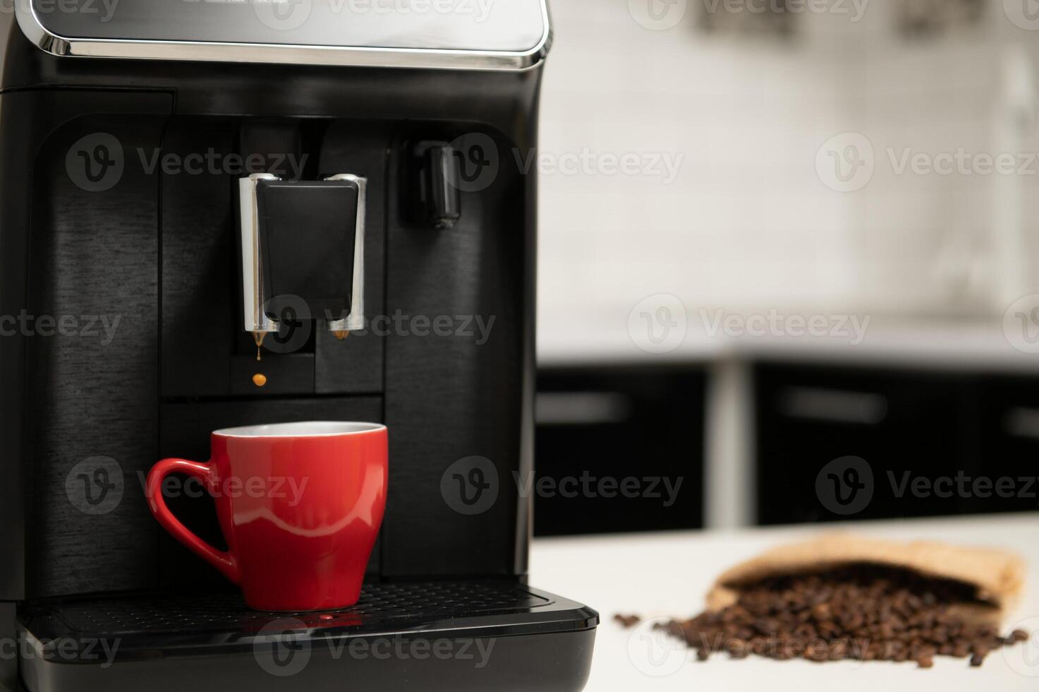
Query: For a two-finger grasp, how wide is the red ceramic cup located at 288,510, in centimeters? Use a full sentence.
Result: Edge to edge, the red ceramic cup located at 288,510 spans 10.1cm.
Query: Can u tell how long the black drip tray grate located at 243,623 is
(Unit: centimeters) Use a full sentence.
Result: At its longest, the black drip tray grate located at 243,623 measures roughly 23.8cm.
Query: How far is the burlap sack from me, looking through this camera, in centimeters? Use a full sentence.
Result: The z-distance from the camera to the burlap sack is 90.7cm.
